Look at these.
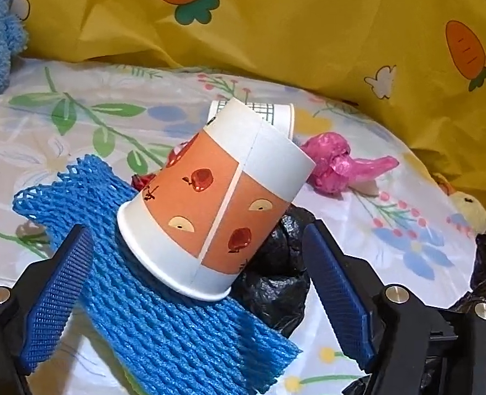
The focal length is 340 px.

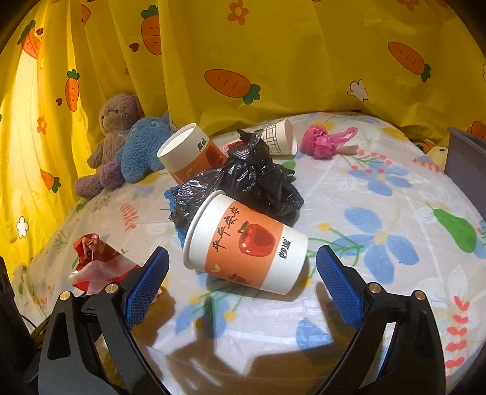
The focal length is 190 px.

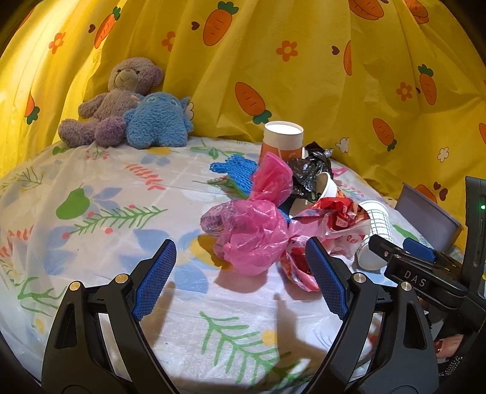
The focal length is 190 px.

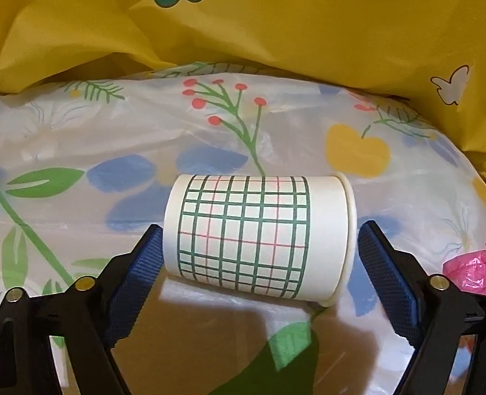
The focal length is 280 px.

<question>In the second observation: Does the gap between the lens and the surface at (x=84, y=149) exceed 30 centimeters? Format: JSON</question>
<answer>{"estimate": true}</answer>
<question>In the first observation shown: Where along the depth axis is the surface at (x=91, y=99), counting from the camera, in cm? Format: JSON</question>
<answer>{"estimate_cm": 31.9}</answer>
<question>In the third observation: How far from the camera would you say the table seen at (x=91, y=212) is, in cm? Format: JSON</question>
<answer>{"estimate_cm": 17.7}</answer>
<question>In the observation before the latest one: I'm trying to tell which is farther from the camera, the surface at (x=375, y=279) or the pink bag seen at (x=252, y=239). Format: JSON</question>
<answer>{"estimate": "surface at (x=375, y=279)"}</answer>
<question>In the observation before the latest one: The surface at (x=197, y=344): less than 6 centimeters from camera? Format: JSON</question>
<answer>{"estimate": false}</answer>
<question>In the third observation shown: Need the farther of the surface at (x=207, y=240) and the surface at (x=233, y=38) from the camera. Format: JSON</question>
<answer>{"estimate": "surface at (x=233, y=38)"}</answer>
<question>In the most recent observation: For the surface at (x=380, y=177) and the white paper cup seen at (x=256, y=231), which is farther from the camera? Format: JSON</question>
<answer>{"estimate": "surface at (x=380, y=177)"}</answer>
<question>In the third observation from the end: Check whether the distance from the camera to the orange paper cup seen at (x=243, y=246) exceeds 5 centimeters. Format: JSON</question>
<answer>{"estimate": true}</answer>
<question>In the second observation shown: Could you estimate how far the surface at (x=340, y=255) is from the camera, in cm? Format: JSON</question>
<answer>{"estimate_cm": 15.7}</answer>
